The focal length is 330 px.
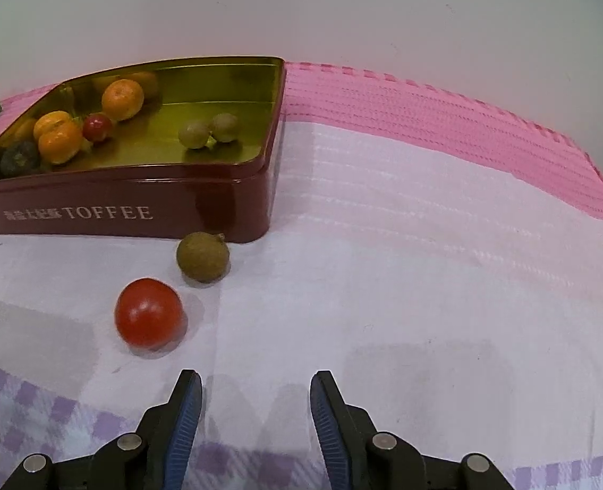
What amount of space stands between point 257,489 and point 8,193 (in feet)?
0.713

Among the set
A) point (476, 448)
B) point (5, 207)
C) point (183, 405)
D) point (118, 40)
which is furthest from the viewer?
point (118, 40)

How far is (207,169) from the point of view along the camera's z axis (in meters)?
0.143

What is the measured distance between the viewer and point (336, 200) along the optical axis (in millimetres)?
208

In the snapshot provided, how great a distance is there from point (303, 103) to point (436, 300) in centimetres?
22.0

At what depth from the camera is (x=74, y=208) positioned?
15.7 centimetres

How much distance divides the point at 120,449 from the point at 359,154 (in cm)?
23.9

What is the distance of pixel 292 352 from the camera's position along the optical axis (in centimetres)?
14.0

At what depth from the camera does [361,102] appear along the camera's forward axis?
31.4 cm

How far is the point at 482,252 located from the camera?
195mm

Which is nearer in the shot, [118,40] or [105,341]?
[105,341]

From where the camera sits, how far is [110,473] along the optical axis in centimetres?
5.1

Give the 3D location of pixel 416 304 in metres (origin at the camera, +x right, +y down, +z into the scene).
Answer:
(0.061, 0.029, 0.163)

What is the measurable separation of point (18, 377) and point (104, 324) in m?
0.060

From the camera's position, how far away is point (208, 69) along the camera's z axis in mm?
262

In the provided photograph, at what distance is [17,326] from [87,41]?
42.8cm

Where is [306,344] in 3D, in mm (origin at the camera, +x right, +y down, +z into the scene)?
(3, 45, 144)

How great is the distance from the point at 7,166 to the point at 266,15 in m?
0.324

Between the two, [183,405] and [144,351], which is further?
[144,351]

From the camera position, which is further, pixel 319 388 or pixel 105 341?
pixel 105 341

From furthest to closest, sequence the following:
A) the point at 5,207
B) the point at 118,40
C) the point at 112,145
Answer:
the point at 118,40 > the point at 112,145 > the point at 5,207

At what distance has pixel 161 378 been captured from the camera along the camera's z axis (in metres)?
0.126

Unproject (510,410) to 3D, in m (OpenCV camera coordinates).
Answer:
(0.112, 0.078, 0.129)
